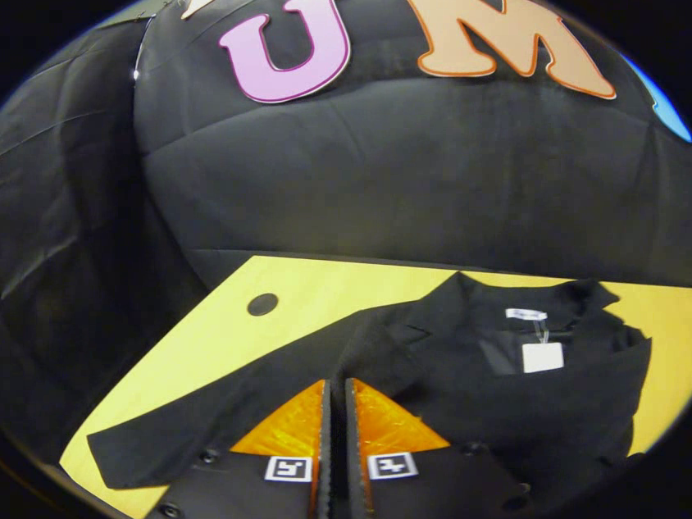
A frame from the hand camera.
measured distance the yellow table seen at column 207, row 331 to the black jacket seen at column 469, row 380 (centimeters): 35
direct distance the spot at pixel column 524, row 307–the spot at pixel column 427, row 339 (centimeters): 14
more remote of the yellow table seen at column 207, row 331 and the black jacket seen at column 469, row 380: yellow table
